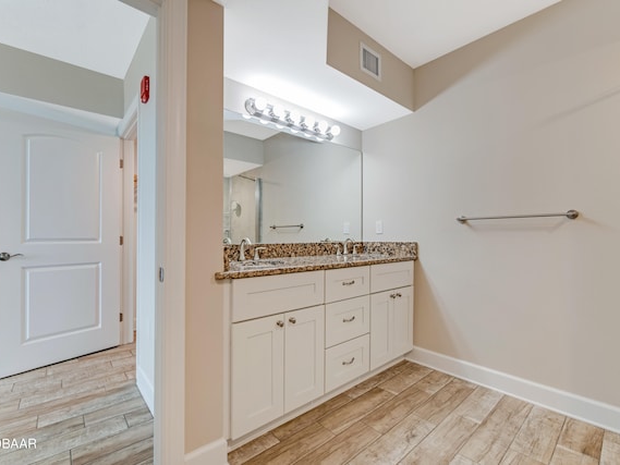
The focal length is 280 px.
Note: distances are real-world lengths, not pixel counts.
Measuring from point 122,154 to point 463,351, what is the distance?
3.38 meters

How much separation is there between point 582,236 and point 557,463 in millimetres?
1170

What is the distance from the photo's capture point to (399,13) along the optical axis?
185 cm

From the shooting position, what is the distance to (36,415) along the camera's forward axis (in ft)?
5.15

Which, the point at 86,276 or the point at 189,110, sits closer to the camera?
the point at 189,110

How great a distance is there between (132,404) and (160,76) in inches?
73.4

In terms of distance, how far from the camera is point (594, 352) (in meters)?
1.67

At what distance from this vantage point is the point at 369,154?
108 inches

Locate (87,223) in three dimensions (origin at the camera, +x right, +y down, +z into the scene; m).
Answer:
(-1.96, -0.08, 2.41)

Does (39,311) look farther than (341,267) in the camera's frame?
Yes

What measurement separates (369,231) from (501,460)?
176 cm

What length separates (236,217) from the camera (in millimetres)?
1921

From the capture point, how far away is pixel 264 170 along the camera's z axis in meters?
2.15

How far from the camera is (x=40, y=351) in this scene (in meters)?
2.15

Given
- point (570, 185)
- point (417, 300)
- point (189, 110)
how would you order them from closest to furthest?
point (189, 110)
point (570, 185)
point (417, 300)

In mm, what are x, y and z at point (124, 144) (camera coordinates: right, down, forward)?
(-1787, -849, 2650)

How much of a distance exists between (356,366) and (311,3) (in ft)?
6.82

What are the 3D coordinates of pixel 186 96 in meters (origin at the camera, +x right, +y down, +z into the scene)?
(-0.52, -0.57, 1.17)

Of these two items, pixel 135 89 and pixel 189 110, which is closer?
pixel 189 110

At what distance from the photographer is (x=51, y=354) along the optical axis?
7.22ft

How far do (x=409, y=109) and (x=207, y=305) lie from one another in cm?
219

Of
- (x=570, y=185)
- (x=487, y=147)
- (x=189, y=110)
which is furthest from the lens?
(x=487, y=147)

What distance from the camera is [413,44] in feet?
7.09
